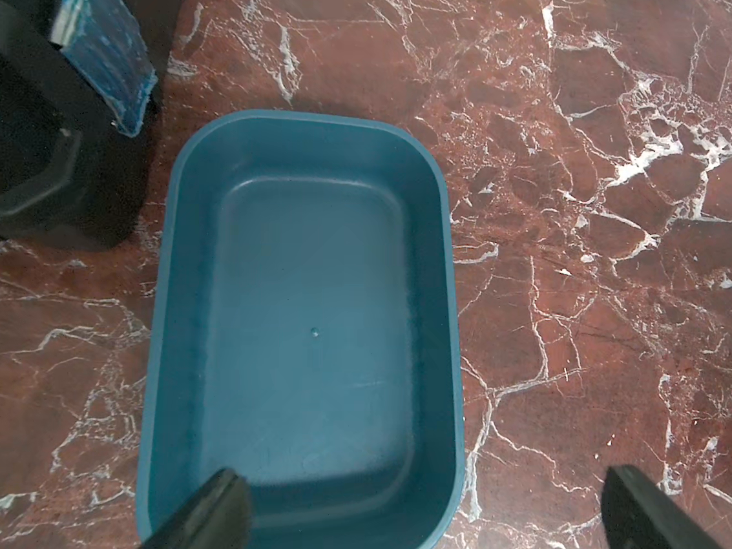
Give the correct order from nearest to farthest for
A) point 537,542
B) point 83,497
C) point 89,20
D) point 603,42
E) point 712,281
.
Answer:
point 89,20
point 83,497
point 537,542
point 712,281
point 603,42

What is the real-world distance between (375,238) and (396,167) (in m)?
0.052

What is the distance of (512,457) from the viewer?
1.044ft

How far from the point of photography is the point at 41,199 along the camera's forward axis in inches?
7.91

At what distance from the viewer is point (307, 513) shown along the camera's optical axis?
0.286 m

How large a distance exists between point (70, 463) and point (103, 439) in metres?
0.019

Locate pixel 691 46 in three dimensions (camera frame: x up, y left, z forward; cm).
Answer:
(24.3, -37.1, 43.0)

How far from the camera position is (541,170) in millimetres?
369

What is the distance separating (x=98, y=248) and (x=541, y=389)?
322mm

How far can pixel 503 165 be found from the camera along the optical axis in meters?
0.364

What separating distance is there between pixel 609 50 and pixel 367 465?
0.437 m

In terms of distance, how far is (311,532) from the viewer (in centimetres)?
27.6

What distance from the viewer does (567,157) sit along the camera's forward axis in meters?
0.376

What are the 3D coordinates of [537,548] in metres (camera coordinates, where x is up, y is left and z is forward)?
(-0.182, -0.124, 0.309)

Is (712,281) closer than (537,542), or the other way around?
(537,542)

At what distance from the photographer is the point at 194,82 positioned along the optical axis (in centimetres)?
34.0

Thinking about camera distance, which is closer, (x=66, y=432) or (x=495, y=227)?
(x=66, y=432)
